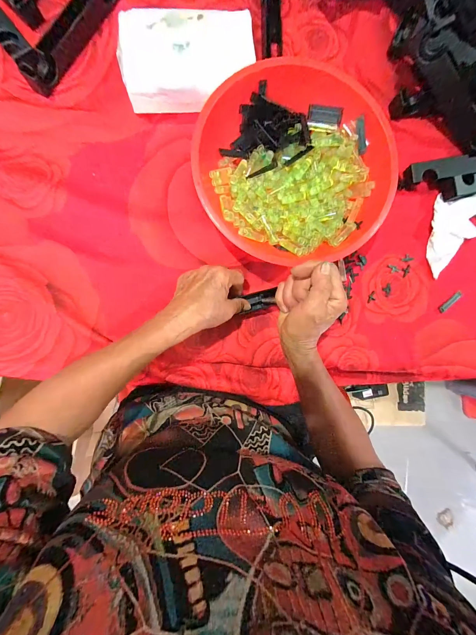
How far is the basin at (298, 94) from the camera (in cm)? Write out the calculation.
Edge pixels: (291, 57), (291, 266)
Real span: about 27.5 cm
Apparent span = 266 - 57 = 209 px
Focal length: about 270 px
Depth = focal length * real span / apparent span = 270 * 27.5 / 209 = 35.5 cm
